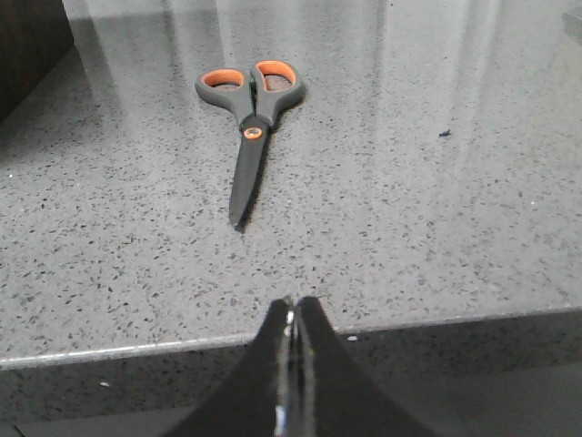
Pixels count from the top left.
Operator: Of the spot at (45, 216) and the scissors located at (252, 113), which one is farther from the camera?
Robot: scissors located at (252, 113)
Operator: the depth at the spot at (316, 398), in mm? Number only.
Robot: 71
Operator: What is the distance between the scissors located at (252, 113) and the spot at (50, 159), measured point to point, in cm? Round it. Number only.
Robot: 13
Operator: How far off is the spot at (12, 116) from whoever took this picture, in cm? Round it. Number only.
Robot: 32
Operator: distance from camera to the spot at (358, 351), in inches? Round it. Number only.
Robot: 7
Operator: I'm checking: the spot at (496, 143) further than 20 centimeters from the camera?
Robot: yes
